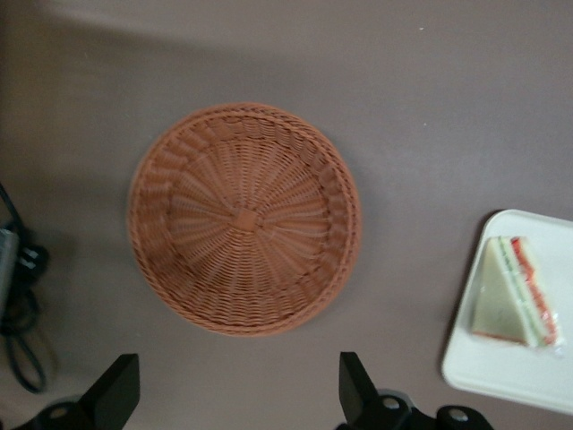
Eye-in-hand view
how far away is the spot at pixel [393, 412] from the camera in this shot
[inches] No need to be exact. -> That's 4 in.
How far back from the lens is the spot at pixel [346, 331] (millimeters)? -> Looks like 503 mm.
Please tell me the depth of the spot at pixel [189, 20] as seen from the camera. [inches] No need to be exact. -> I'd estimate 18 in.
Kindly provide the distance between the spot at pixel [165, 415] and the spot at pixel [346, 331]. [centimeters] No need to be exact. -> The distance is about 31 cm.
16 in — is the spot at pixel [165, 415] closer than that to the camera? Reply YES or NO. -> NO
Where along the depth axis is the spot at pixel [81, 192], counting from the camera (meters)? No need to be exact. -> Looks like 0.49 m.
